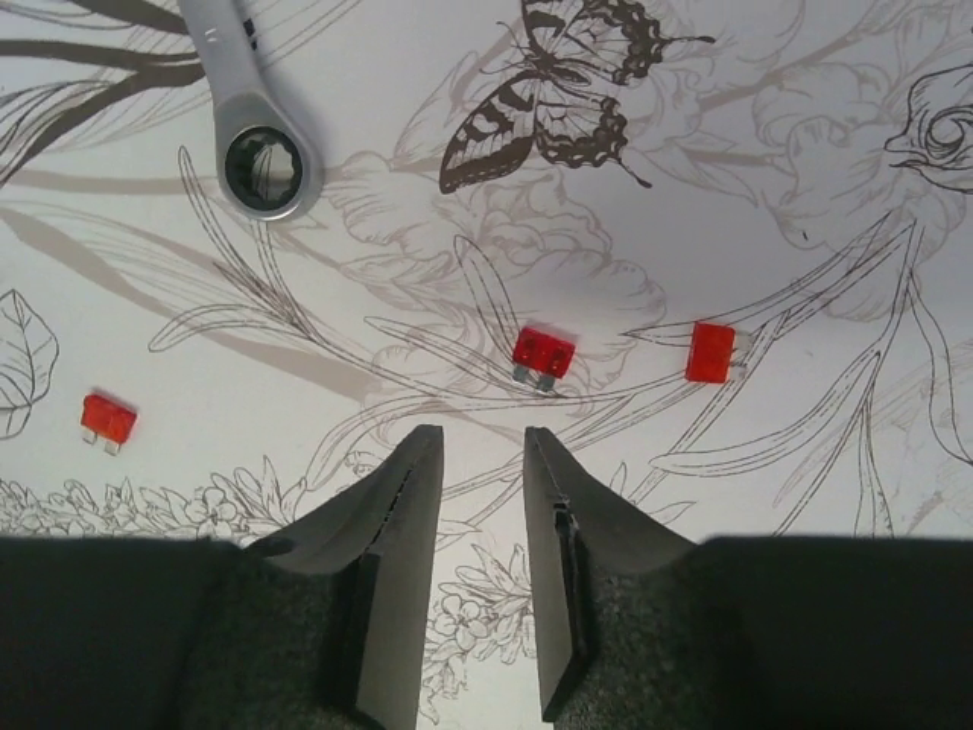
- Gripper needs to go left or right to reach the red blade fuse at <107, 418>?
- Left
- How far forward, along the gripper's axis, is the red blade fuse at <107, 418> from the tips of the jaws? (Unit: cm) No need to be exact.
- About 4cm
